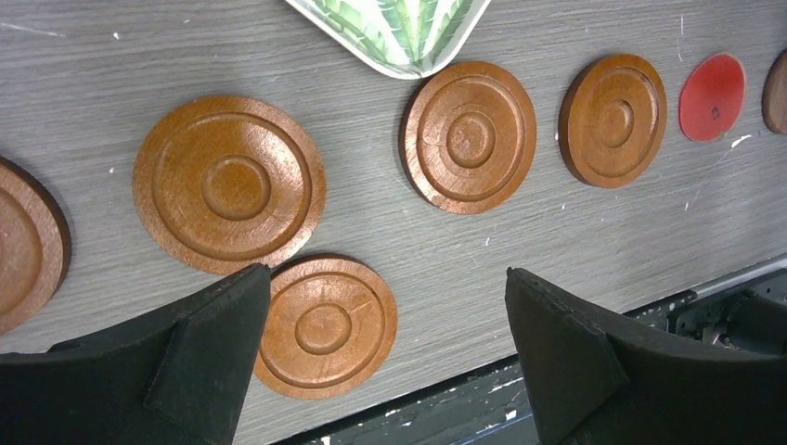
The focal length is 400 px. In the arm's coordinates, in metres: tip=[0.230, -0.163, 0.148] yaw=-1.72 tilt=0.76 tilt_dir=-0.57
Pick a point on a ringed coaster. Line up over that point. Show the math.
Ringed coaster: at (613, 110)
Going straight down, the gripper lands at: (321, 217)
Gap right in the image ≈ 0.249 m
Gap up in the image ≈ 0.075 m
Image right, in the arm's axes = (cos(yaw), sin(yaw)) = (cos(-1.72), sin(-1.72)) = (-0.149, -0.989)
Image up, in the arm's axes = (-sin(yaw), cos(yaw)) = (0.989, -0.149)
Move = gap right * image right + gap up * image up = 0.249 * (-0.149, -0.989) + 0.075 * (0.989, -0.149) = (0.037, -0.257) m
Goal = tip + move = (0.230, -0.163) + (0.037, -0.257) = (0.267, -0.420) m
Distance to move = sqrt(0.037^2 + (-0.257)^2) = 0.260 m
Lined up to begin with (within 0.02 m)? 0.260 >= 0.02, so no
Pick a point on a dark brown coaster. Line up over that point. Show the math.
Dark brown coaster: at (33, 227)
Going straight down, the gripper lands at: (321, 217)
Gap right in the image ≈ -0.153 m
Gap up in the image ≈ 0.004 m
Image right, in the arm's axes = (cos(yaw), sin(yaw)) = (cos(-1.72), sin(-1.72)) = (-0.149, -0.989)
Image up, in the arm's axes = (-sin(yaw), cos(yaw)) = (0.989, -0.149)
Move = gap right * image right + gap up * image up = -0.153 * (-0.149, -0.989) + 0.004 * (0.989, -0.149) = (0.027, 0.151) m
Goal = tip + move = (0.230, -0.163) + (0.027, 0.151) = (0.257, -0.012) m
Distance to move = sqrt(0.027^2 + 0.151^2) = 0.153 m
Lined up to begin with (within 0.02 m)? 0.153 >= 0.02, so no
